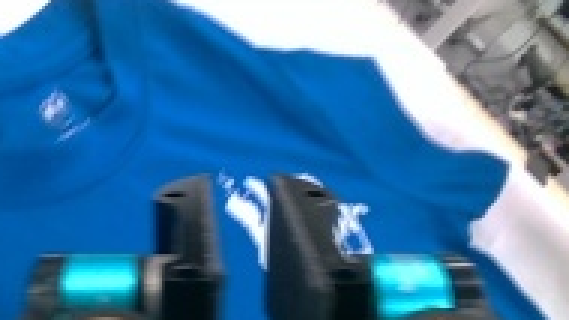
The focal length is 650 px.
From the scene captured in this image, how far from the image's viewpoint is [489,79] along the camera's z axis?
308.4 centimetres

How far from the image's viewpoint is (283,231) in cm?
10.4

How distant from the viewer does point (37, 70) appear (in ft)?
0.691

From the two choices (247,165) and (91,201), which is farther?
(247,165)

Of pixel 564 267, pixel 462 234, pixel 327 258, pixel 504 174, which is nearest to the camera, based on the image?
pixel 327 258

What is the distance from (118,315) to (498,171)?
0.320m

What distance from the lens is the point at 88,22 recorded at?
9.50 inches

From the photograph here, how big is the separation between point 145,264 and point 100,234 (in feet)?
0.343

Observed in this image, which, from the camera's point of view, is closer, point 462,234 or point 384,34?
point 462,234

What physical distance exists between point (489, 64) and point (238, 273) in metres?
3.183

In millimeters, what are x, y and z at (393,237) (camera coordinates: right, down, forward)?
(46, 34, 288)

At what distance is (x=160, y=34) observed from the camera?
260mm

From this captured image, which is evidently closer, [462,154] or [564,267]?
[462,154]

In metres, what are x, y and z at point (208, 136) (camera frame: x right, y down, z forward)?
(-0.030, -0.009, 0.251)

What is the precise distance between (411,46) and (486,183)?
17.6cm

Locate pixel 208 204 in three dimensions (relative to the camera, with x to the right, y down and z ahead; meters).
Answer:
(-0.012, 0.007, 0.100)

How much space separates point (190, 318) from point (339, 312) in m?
0.019

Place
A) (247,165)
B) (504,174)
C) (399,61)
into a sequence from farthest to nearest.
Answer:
(399,61) → (504,174) → (247,165)

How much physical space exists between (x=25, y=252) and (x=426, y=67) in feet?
1.259

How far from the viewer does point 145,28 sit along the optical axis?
0.838ft

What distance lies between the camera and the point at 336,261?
3.48 inches

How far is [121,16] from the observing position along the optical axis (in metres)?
0.247

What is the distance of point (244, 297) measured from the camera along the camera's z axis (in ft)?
0.676
